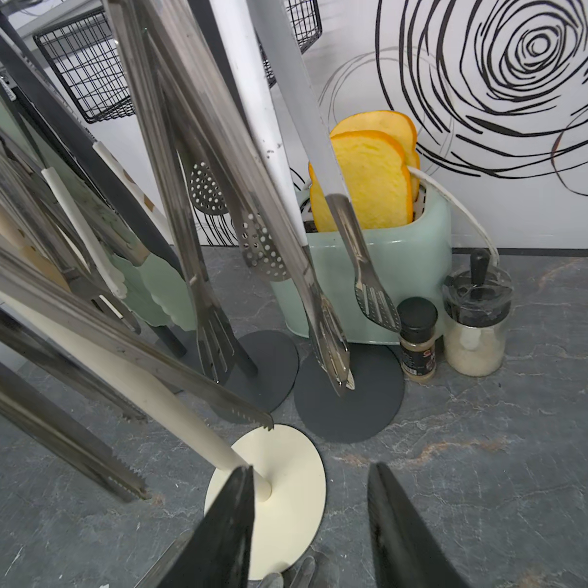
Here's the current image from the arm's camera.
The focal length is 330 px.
Is the pale green container at (x=409, y=250) right of the gripper or left of it? right
how far left or right do the fingers have to go to be in line with the small jar at (x=415, y=309)
I need it in m. 0.105 to the right
Along the approach vector, what's the offset from the TCP to the pale green container at (x=409, y=250) in m? Digits only. 0.248
